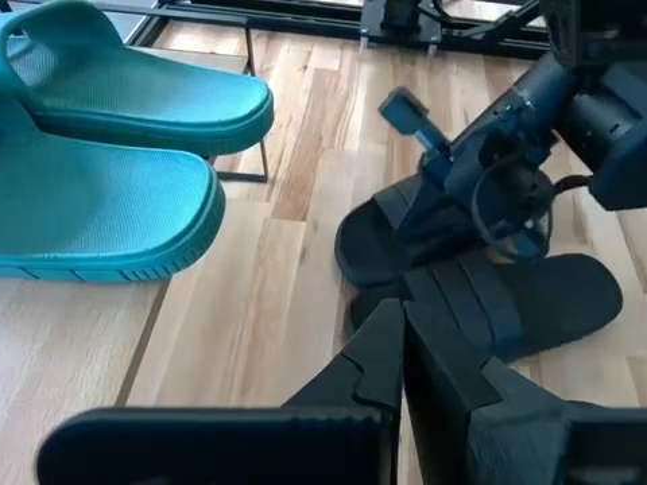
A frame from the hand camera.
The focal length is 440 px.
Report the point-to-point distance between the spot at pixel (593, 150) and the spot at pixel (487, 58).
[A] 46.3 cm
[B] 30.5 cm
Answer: [A]
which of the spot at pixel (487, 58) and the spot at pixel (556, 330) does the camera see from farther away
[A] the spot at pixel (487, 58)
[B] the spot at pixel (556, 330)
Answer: [A]
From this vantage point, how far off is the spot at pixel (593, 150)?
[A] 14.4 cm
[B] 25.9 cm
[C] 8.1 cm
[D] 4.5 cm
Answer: [B]
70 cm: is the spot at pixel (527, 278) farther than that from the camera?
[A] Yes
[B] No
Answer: [B]
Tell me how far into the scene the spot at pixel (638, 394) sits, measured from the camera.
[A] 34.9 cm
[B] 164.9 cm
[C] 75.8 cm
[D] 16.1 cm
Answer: [A]
